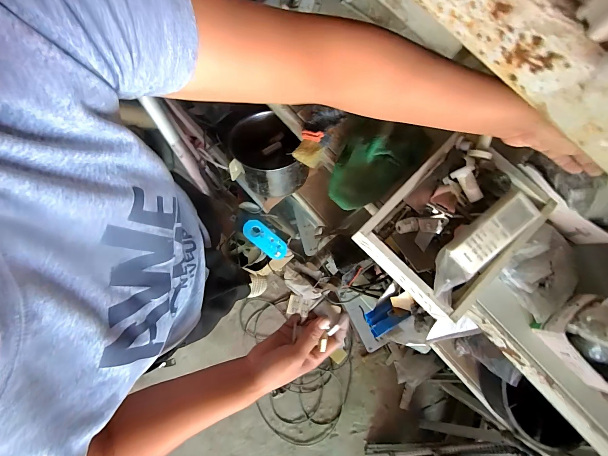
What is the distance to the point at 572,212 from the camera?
42.6 cm

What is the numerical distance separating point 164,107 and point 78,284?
3.485 feet

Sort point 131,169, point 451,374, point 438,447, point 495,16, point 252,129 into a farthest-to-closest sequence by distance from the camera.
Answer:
point 451,374
point 438,447
point 252,129
point 131,169
point 495,16

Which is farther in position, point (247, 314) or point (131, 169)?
point (247, 314)

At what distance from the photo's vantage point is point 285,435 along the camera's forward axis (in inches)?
49.36

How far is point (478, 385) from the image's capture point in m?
0.821

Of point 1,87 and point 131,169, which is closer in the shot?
point 1,87

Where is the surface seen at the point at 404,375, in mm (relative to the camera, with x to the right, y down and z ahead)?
(390, 570, 1161)

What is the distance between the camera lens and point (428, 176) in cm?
45.2

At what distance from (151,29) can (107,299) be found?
0.614ft

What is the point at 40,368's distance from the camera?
0.175 metres

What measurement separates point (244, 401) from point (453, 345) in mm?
676

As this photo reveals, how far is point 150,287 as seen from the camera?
10.88 inches

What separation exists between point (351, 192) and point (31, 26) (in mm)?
422

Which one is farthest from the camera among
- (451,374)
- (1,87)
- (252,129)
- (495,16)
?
(451,374)

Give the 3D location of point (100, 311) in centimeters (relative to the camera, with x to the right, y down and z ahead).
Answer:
(-14.9, 6.1, 22.0)

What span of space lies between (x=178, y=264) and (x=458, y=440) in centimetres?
116.9

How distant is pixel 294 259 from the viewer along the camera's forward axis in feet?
4.280

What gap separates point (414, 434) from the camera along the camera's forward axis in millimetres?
1165

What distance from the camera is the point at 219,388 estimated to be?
1.244 ft

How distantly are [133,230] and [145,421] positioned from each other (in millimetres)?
267

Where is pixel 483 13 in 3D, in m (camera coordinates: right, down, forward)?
(0.107, -0.128, 0.180)

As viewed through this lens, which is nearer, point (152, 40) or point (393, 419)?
point (152, 40)
